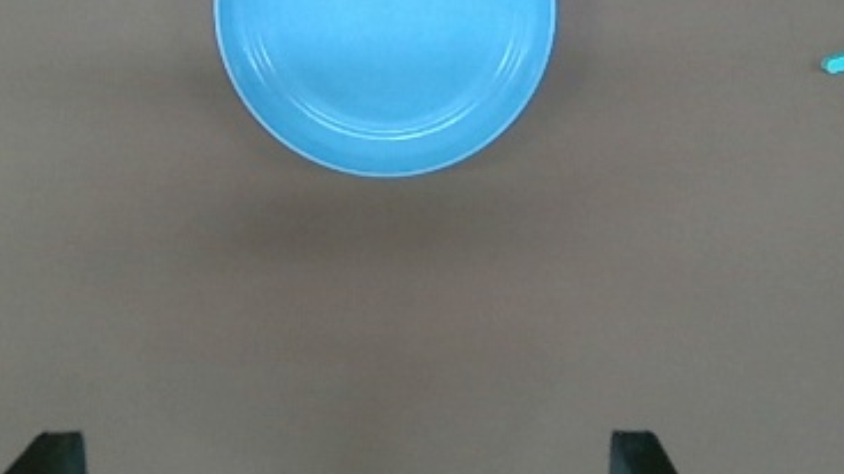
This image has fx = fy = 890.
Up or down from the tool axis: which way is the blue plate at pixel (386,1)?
Up
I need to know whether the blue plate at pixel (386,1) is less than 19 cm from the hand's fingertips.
No
